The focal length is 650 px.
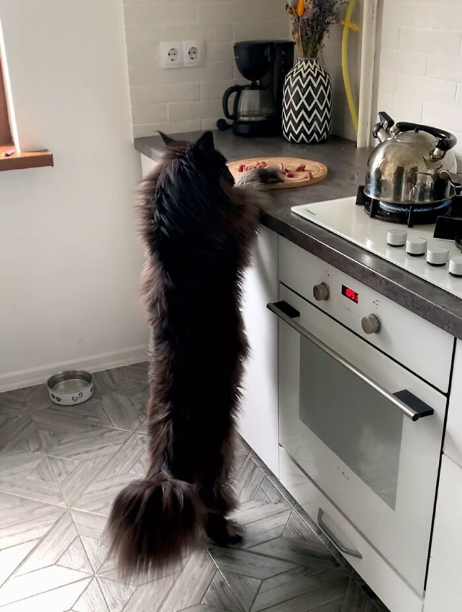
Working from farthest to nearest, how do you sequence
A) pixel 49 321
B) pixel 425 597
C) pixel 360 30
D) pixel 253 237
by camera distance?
pixel 49 321
pixel 360 30
pixel 253 237
pixel 425 597

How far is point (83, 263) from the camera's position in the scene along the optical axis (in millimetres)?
2457

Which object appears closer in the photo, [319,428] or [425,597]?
[425,597]

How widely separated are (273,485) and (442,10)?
1439mm

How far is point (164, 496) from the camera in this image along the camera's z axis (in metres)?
1.35

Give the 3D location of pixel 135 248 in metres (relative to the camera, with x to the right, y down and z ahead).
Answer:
(-0.37, -0.22, 2.52)

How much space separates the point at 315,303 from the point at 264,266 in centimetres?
24

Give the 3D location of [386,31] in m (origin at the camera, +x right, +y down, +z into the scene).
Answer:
(0.48, -0.84, 1.99)

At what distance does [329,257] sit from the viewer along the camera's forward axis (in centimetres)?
133

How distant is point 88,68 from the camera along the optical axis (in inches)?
86.8

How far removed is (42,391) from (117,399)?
0.30 meters

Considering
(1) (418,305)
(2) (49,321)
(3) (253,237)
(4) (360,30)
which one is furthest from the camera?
(2) (49,321)

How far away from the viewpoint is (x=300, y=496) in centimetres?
177

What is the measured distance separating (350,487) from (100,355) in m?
1.42

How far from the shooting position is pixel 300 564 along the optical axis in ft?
5.62

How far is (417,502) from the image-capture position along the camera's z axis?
49.6 inches

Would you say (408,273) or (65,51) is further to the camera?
(65,51)

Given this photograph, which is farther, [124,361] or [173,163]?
[124,361]

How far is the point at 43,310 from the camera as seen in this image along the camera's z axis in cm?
247

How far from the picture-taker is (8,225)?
7.54 feet

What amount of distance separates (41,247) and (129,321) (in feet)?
1.55

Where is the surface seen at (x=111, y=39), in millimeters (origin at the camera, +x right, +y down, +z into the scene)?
(-402, -900, 2203)

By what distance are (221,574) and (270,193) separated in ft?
3.26
